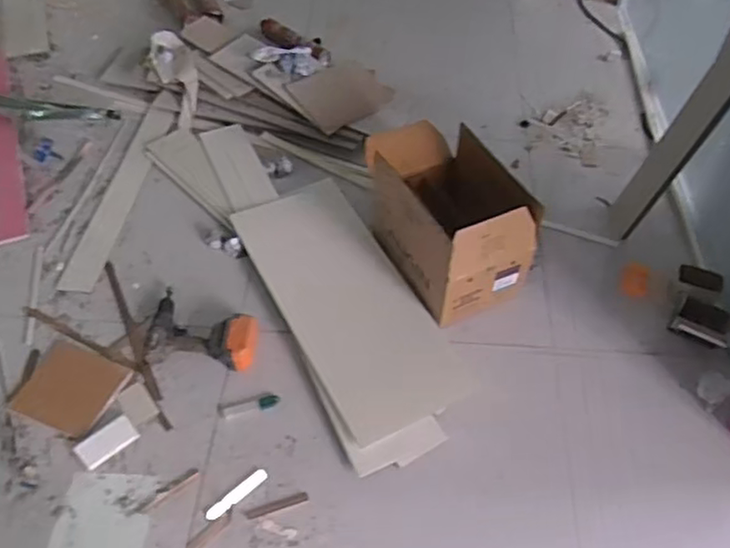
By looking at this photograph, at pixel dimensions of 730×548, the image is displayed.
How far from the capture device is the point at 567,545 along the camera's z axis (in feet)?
4.18

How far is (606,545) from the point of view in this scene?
1265 mm

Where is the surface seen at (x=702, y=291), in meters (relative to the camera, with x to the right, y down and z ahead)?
(0.770, 0.039, 1.470)

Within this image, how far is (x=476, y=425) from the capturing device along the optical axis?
138.3cm

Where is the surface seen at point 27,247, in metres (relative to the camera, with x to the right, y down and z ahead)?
(-0.804, -0.064, 1.643)

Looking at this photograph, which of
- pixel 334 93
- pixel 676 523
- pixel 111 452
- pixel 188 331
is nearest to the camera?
pixel 676 523

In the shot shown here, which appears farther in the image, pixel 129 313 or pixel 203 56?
pixel 203 56

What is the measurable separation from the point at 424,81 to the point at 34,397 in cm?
132.4

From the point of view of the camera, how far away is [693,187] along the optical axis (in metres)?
1.54

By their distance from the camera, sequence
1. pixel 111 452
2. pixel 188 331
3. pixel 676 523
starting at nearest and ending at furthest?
1. pixel 676 523
2. pixel 111 452
3. pixel 188 331

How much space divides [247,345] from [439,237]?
488mm

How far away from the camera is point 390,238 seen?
1565 mm

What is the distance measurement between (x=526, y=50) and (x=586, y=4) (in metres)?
0.24

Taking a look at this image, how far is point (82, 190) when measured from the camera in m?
1.74

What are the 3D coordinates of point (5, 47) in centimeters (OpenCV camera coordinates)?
(-102.2, -64.7, 195.7)

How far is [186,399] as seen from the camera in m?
1.46

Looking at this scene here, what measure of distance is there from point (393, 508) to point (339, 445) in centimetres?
16.8

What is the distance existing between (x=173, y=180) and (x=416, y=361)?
0.79 metres

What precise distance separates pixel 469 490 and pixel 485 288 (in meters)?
0.43

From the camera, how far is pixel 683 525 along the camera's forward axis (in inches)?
49.73

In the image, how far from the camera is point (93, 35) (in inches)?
79.31

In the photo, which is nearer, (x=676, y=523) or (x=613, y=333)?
(x=676, y=523)

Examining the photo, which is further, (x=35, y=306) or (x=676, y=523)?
(x=35, y=306)
